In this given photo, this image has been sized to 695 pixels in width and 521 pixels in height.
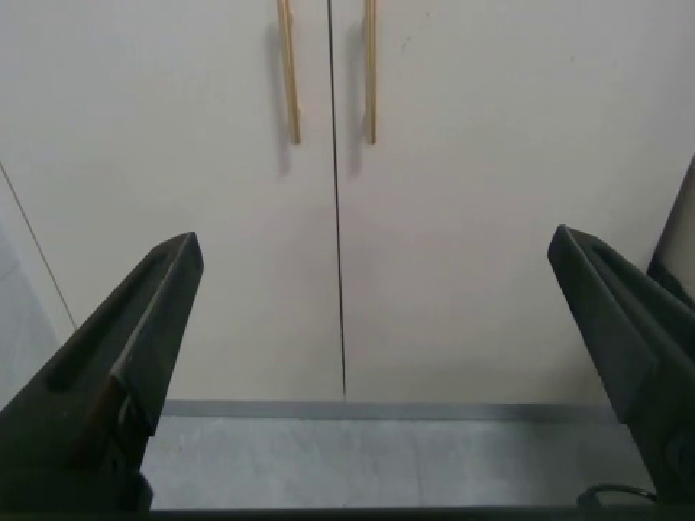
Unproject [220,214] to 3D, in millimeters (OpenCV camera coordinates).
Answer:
(-157, -57, 586)

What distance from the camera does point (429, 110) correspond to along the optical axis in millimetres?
508

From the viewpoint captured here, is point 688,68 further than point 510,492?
No

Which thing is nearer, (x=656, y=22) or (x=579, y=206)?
(x=656, y=22)

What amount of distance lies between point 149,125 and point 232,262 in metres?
0.20

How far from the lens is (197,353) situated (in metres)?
0.72

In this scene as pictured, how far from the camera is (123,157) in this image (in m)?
0.55

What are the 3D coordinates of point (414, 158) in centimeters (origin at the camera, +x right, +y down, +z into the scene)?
(7.6, -11.6, 53.9)

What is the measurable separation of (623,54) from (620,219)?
0.640ft

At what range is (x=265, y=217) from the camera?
1.928 feet

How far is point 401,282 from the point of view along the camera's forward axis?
2.097 feet

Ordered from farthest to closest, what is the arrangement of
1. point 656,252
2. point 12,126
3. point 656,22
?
point 656,252 > point 12,126 > point 656,22

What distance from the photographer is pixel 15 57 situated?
487 millimetres

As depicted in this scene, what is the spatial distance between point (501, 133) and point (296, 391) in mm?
498

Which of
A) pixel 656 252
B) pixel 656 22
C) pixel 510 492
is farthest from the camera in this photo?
pixel 510 492

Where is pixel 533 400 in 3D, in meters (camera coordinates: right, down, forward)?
(0.300, 0.225, 0.761)

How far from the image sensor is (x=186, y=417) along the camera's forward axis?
0.87 m

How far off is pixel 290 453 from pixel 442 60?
2.183 ft

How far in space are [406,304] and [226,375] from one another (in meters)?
0.31

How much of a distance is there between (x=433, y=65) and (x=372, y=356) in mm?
421

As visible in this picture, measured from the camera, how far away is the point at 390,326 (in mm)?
682

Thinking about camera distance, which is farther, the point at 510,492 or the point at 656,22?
the point at 510,492

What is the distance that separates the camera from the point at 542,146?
527 mm
